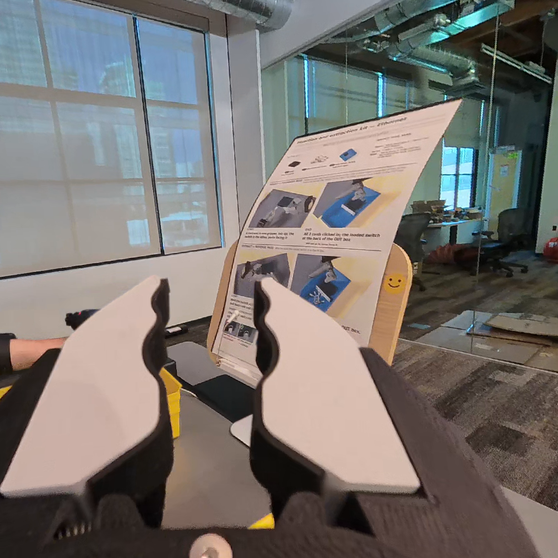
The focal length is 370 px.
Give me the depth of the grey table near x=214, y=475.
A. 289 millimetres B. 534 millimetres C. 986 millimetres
B
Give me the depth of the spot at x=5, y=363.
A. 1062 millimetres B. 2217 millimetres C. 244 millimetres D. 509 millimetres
D
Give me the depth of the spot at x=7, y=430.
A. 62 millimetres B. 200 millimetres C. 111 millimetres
A
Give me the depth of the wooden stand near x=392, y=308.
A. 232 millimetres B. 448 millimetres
B
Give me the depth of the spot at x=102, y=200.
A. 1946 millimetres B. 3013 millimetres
B
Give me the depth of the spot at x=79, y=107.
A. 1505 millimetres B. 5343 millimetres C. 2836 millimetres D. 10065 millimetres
C
